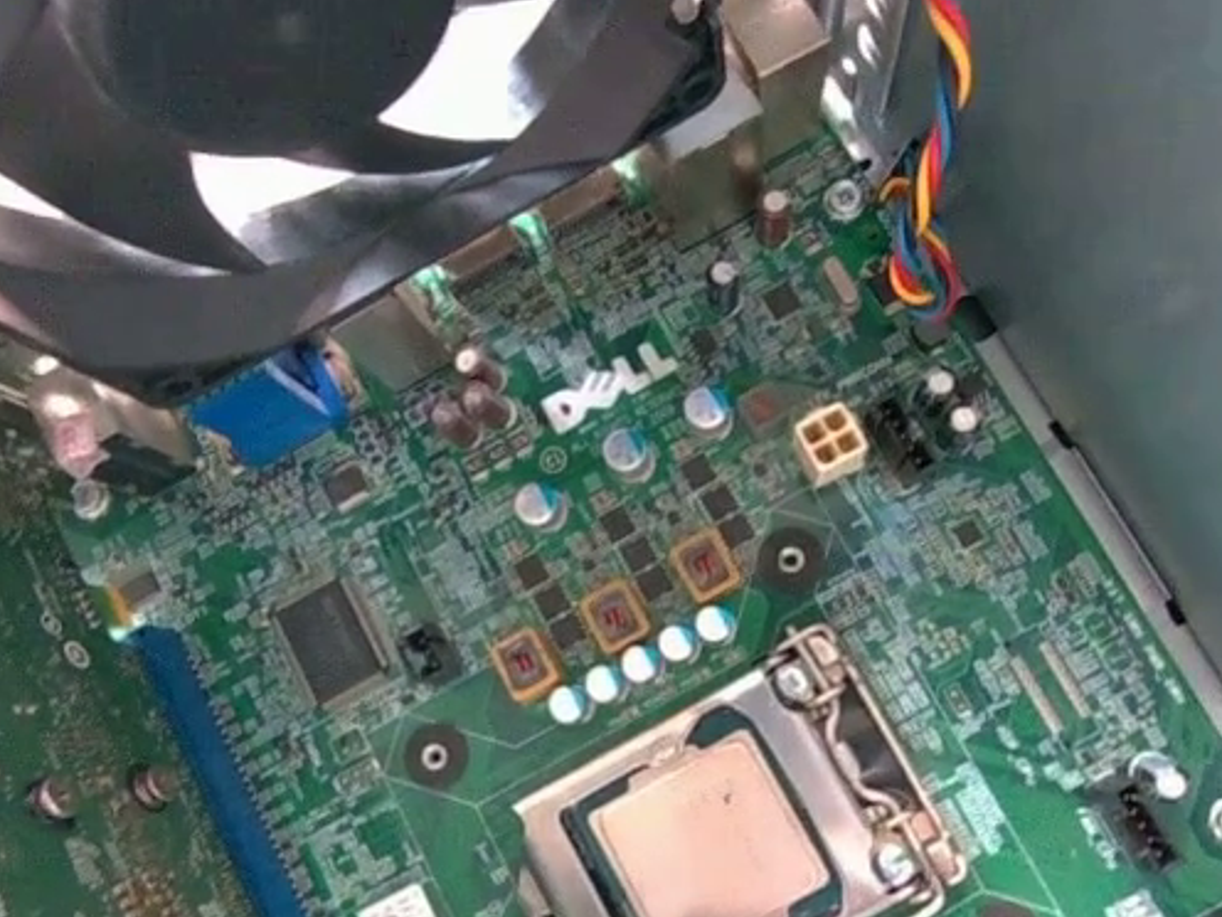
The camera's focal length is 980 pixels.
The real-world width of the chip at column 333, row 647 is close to 1.6 cm.
